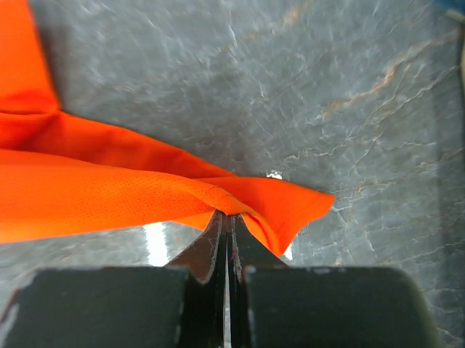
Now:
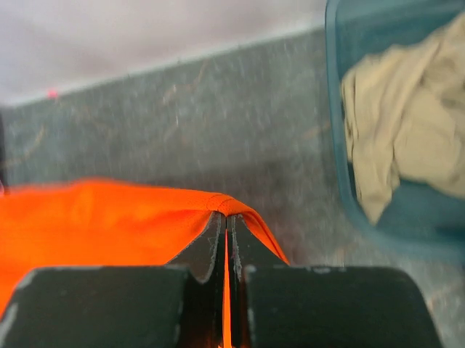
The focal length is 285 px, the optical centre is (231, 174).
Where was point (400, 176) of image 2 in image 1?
out of view
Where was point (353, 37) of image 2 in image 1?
out of view
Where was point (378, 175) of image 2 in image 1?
out of view
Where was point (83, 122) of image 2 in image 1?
out of view
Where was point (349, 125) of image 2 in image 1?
out of view
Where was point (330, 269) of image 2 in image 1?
on the gripper
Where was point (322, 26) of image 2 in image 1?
out of view
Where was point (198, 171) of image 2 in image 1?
out of view
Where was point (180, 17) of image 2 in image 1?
out of view
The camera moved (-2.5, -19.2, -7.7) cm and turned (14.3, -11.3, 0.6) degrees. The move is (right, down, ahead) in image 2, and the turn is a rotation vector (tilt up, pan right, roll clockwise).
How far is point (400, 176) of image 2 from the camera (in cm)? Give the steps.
Match in image 1: out of view, so can't triangulate
Depth ≈ 35.6 cm
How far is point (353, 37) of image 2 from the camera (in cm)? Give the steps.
Match in image 1: out of view, so can't triangulate
Depth ≈ 37.6 cm
